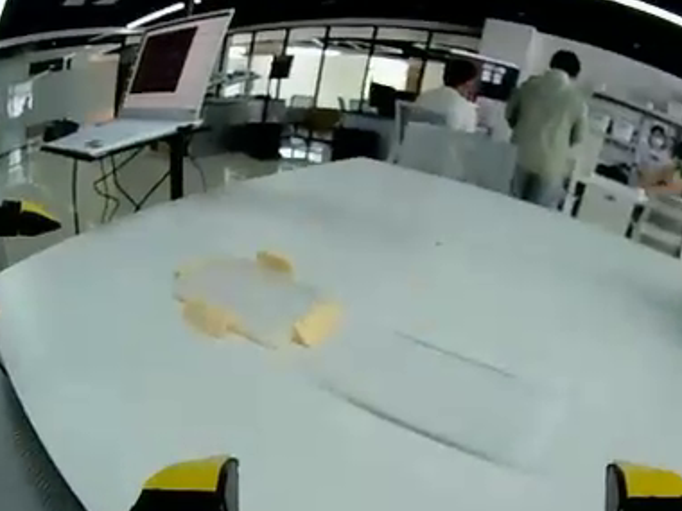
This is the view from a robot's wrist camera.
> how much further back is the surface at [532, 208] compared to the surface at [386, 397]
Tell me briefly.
Roughly 70.5 cm farther from the camera.
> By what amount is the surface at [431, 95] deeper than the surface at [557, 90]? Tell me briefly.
Around 40.7 cm, I think.
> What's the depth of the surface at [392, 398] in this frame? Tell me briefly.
The surface at [392, 398] sits about 29.1 cm away.
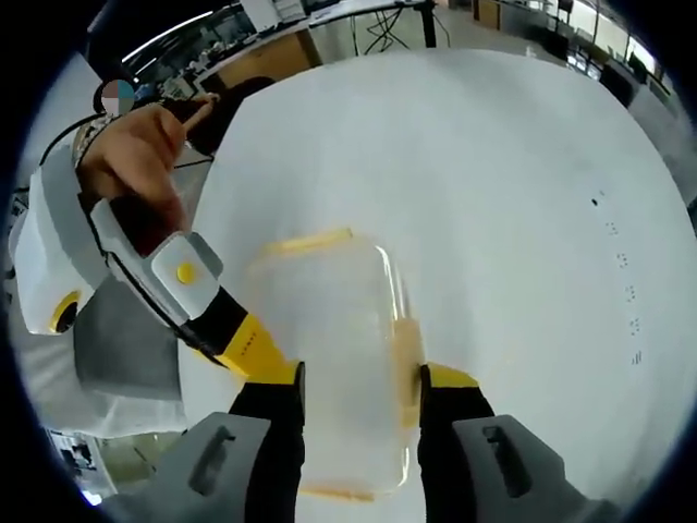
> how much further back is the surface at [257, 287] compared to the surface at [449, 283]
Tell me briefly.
Roughly 4.5 cm farther from the camera.
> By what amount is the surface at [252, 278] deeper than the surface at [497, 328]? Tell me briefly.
Around 7.4 cm, I think.
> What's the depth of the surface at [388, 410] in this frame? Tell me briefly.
The surface at [388, 410] sits about 16.8 cm away.
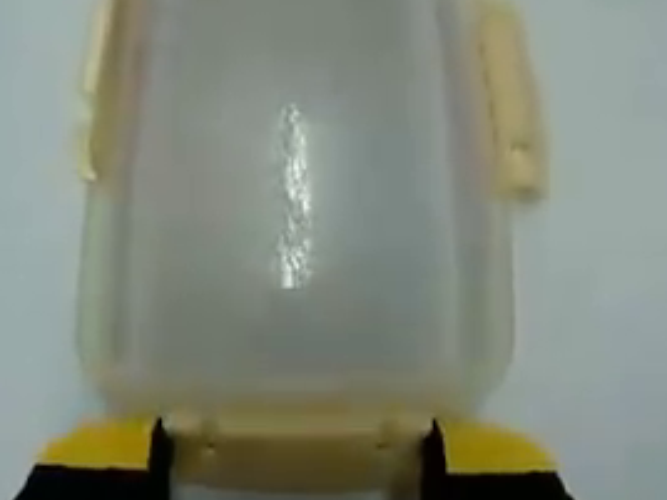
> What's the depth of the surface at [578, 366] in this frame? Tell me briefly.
The surface at [578, 366] sits about 14.0 cm away.
